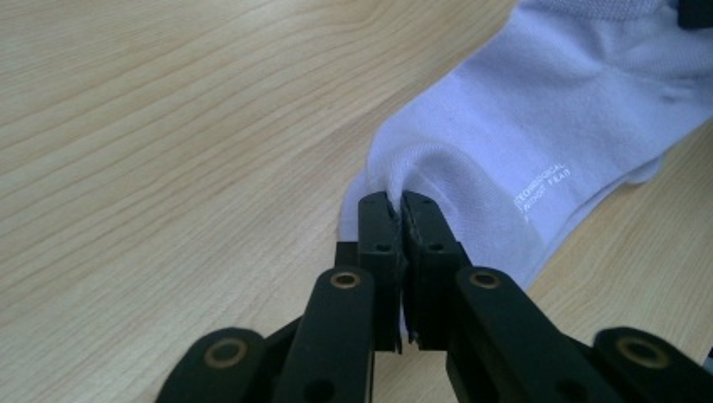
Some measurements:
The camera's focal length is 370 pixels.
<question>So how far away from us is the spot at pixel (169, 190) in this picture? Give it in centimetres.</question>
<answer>14.7 centimetres</answer>
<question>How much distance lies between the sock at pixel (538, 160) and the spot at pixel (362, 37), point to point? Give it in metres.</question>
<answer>0.110 metres</answer>
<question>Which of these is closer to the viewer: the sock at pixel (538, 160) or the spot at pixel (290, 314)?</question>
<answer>the spot at pixel (290, 314)</answer>
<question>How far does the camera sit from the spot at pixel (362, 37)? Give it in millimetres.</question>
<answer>195 millimetres</answer>
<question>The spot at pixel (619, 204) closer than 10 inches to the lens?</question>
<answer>yes</answer>
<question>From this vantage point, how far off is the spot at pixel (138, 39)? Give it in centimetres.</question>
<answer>17.4 centimetres</answer>
